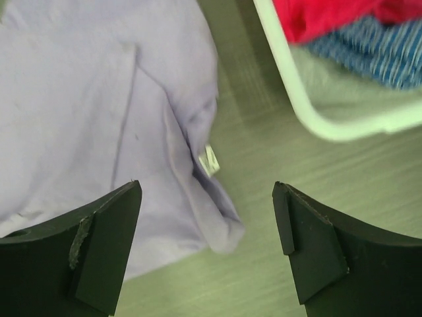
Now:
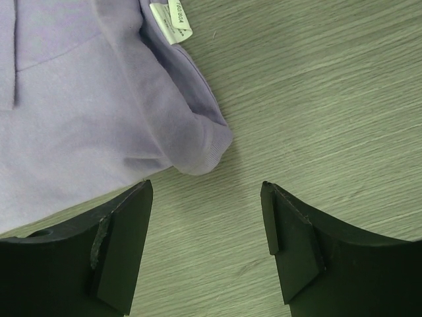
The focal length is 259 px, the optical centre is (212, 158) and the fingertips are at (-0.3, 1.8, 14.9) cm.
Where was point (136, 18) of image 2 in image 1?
[192, 166]
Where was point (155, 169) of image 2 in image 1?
[195, 250]
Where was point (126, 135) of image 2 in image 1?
[178, 229]
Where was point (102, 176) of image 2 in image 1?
[159, 256]
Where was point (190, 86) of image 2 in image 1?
[219, 199]
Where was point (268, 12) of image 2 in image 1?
[264, 154]
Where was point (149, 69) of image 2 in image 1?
[198, 191]
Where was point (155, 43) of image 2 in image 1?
[201, 178]
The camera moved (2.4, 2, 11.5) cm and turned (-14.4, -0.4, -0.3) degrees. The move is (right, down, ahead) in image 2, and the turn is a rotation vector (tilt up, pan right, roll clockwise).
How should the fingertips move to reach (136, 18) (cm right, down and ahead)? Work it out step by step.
Match in image 1: (192, 166)
Lens distortion: small
With the camera's turn undone = (192, 166) rotated by (14.4, 0.4, 0.3) degrees = (193, 100)
Shift in y = 100 − 18 = 82 px
Pixels from centre = 100 − 158 = -58 px
Depth = (focal length × move down − pixels from centre × move ahead) / shift = (259 × 2 − (-58) × 11.5) / 82 = (518 − (-667)) / 82 = 1185 / 82 = 14.5 cm
Right of the camera = (x − centre x) × depth / focal length = (136 − 212) × 14.5 / 259 = -4.3 cm
Down from the camera = (y − centre y) × depth / focal length = (18 − 158) × 14.5 / 259 = -7.8 cm
From the fingertips = (right, down, depth) − fingertips = (-4.3, -7.8, 14.5) − (-0.3, 1.8, 14.9) = (-4.0, -9.6, -0.4) cm
Between the fingers? no
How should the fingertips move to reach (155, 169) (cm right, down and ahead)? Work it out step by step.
Match in image 1: (195, 250)
Lens distortion: small
With the camera's turn undone = (195, 250) rotated by (14.4, 0.4, 0.3) degrees = (197, 181)
Shift in x = 197 − 155 = 42 px
Pixels from centre = 197 − 212 = -15 px
Depth = (focal length × move right − pixels from centre × move ahead) / shift = (259 × 2.4 − (-15) × 11.5) / 42 = (621.6 − (-172.5)) / 42 = 794.1 / 42 = 18.9 cm
Right of the camera = (x − centre x) × depth / focal length = (155 − 212) × 18.9 / 259 = -4.2 cm
Down from the camera = (y − centre y) × depth / focal length = (169 − 158) × 18.9 / 259 = 0.8 cm
From the fingertips = (right, down, depth) − fingertips = (-4.2, 0.8, 18.9) − (-0.3, 1.8, 14.9) = (-3.9, -1.0, 4.0) cm
Between the fingers? no
